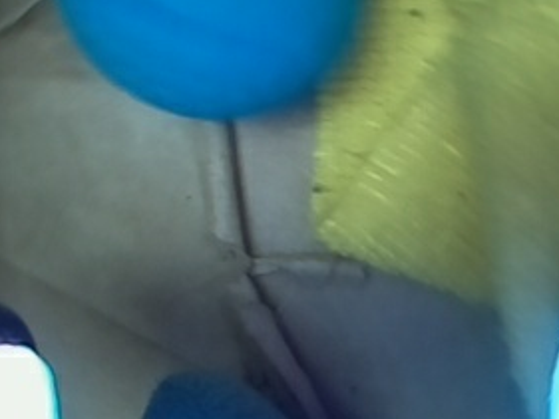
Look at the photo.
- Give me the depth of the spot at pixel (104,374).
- 4.5 inches
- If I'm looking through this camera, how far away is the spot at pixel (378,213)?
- 3.7 inches
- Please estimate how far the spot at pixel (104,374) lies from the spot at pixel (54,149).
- 1.5 inches
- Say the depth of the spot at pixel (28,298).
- 4.5 inches
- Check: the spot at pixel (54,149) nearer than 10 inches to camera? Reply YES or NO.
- YES
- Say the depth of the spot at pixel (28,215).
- 4.4 inches
